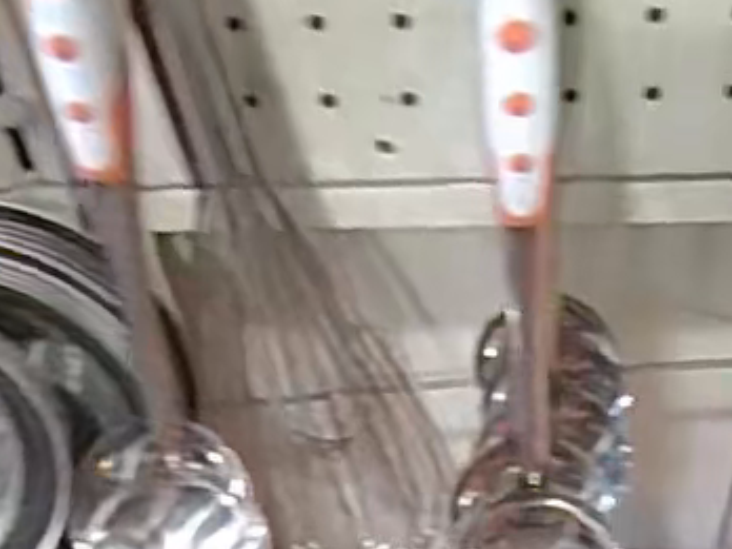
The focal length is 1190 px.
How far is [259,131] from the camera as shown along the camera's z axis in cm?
47.0

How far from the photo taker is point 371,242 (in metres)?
0.547

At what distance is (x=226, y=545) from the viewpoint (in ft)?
1.354

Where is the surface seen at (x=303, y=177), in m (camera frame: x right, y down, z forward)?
(-0.023, -0.037, 0.480)

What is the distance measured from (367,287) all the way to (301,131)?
0.371 feet

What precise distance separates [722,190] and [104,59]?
0.790 feet

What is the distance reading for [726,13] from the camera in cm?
42.0

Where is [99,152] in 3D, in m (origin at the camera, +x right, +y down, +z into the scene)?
(-0.072, -0.033, 0.347)

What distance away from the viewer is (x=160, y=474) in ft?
1.384

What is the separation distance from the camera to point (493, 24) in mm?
305

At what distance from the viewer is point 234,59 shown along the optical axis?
0.454 meters

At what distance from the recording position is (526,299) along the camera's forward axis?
37.0 centimetres

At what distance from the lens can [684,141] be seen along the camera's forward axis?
45.0 centimetres

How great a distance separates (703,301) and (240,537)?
0.261 meters

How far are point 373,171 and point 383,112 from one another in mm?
26

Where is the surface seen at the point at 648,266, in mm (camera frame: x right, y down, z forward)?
(131, -4, 546)
